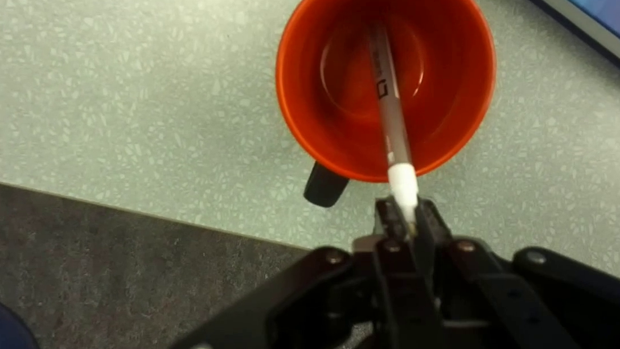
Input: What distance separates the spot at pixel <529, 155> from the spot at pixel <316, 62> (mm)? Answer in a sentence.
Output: The spot at pixel <529, 155> and the spot at pixel <316, 62> are 146mm apart.
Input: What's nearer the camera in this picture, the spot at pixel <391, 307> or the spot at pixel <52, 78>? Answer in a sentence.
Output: Of the spot at pixel <391, 307> and the spot at pixel <52, 78>, the camera is closer to the spot at pixel <391, 307>.
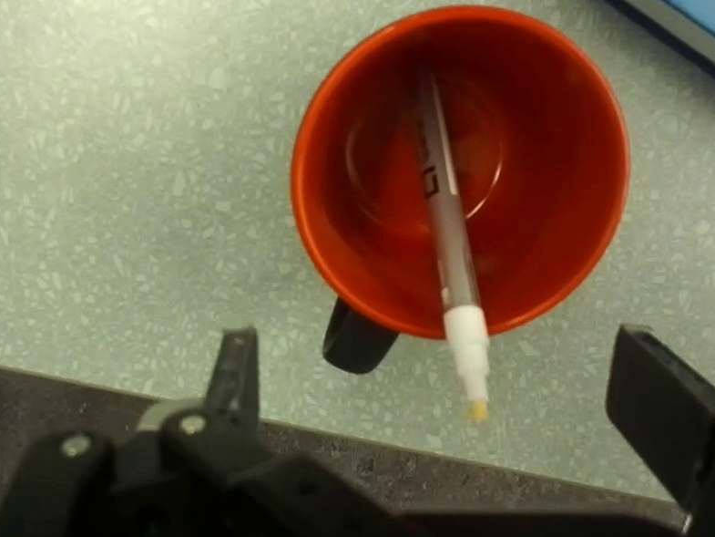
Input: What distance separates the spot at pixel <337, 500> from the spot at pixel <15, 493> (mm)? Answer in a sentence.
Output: The spot at pixel <337, 500> and the spot at pixel <15, 493> are 47mm apart.
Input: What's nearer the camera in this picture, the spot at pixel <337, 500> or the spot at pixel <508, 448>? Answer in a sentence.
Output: Of the spot at pixel <337, 500> and the spot at pixel <508, 448>, the camera is closer to the spot at pixel <337, 500>.
